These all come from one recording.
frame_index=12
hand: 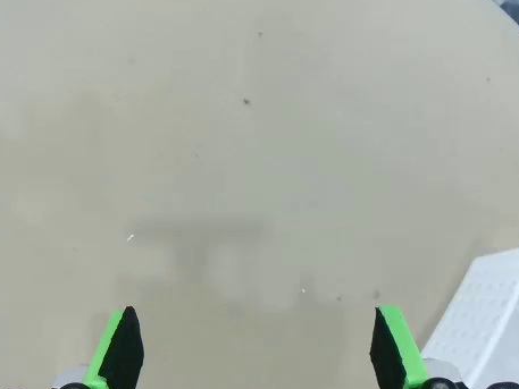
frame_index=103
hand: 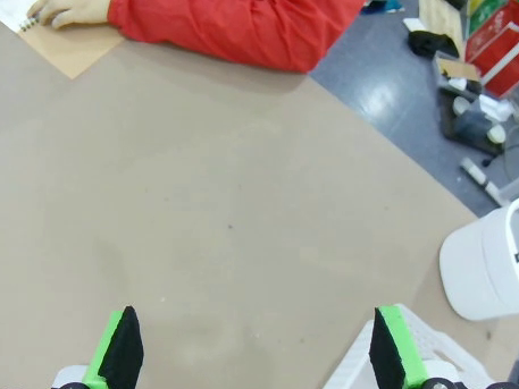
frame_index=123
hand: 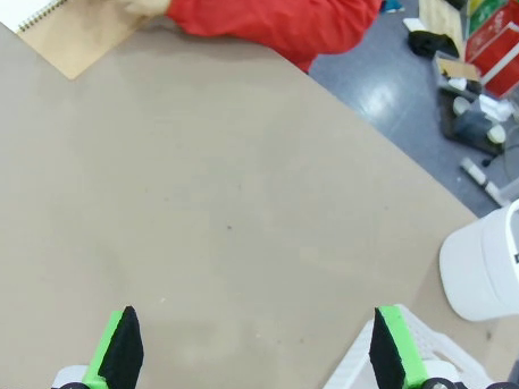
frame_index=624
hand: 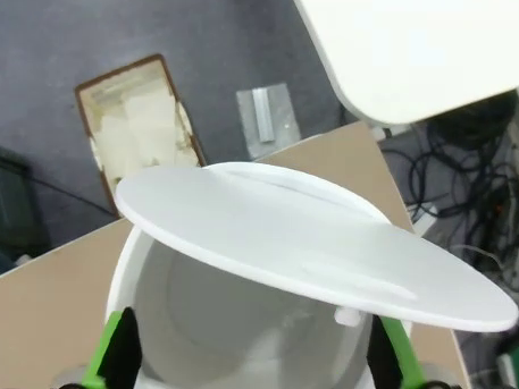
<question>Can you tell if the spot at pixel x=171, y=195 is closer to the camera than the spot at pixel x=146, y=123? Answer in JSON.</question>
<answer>{"answer": true}</answer>
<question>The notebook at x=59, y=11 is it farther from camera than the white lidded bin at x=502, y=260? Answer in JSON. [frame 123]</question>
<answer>{"answer": true}</answer>
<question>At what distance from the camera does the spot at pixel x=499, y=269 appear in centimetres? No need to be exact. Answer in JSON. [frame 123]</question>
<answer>{"answer_cm": 40}</answer>
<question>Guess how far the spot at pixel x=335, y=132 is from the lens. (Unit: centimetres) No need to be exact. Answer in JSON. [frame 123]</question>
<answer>{"answer_cm": 56}</answer>
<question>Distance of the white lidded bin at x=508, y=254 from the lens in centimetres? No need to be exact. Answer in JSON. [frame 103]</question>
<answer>{"answer_cm": 39}</answer>
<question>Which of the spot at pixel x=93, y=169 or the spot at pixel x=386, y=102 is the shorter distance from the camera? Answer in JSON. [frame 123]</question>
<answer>{"answer": "spot at pixel x=93, y=169"}</answer>
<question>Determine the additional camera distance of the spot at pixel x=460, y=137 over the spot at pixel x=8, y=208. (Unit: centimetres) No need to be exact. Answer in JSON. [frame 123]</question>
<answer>{"answer_cm": 138}</answer>
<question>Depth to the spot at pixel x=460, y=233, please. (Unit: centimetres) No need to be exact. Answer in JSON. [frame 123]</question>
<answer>{"answer_cm": 50}</answer>
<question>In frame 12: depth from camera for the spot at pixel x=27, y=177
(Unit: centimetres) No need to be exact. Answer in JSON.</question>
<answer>{"answer_cm": 23}</answer>
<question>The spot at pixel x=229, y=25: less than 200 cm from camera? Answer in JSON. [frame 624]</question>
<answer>{"answer": true}</answer>
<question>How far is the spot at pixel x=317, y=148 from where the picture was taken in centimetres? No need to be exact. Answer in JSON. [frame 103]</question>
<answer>{"answer_cm": 54}</answer>
